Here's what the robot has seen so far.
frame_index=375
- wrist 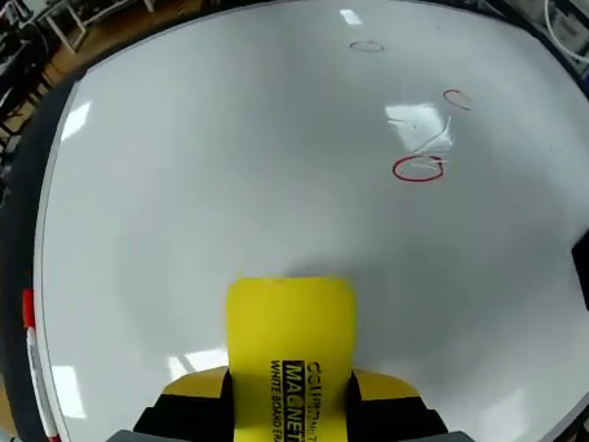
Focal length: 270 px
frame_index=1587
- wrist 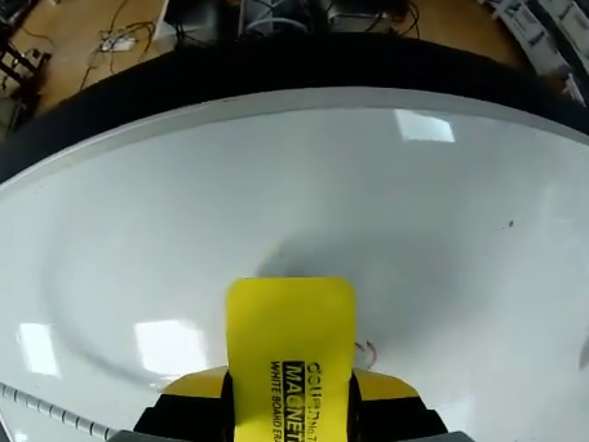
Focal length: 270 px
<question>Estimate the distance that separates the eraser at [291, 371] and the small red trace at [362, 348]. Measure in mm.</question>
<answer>63</answer>
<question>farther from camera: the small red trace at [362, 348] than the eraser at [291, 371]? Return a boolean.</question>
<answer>True</answer>
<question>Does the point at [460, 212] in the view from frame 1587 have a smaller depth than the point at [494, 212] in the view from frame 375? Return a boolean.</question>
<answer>True</answer>
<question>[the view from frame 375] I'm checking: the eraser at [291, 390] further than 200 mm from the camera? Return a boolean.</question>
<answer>False</answer>
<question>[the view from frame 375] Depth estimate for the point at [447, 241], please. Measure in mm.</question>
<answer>167</answer>
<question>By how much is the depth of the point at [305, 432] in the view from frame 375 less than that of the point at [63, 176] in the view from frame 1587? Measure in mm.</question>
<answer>61</answer>
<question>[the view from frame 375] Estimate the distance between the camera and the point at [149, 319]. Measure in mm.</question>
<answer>156</answer>
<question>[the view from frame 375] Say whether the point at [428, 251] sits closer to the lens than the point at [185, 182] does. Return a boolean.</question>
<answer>True</answer>
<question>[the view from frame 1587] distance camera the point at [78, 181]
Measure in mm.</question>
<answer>140</answer>
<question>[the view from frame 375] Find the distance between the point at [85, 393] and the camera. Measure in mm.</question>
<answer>134</answer>
